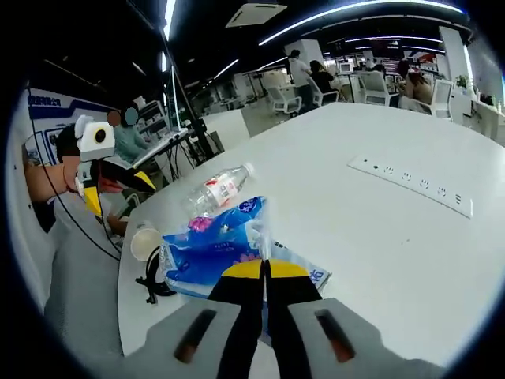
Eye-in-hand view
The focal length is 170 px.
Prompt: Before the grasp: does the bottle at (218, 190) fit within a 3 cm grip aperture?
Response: nope

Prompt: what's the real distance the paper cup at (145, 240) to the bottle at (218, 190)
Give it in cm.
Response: Roughly 17.9 cm.

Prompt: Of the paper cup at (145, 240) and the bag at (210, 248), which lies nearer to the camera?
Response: The bag, by the look of it.

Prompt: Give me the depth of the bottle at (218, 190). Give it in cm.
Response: I'd say 31.8 cm.

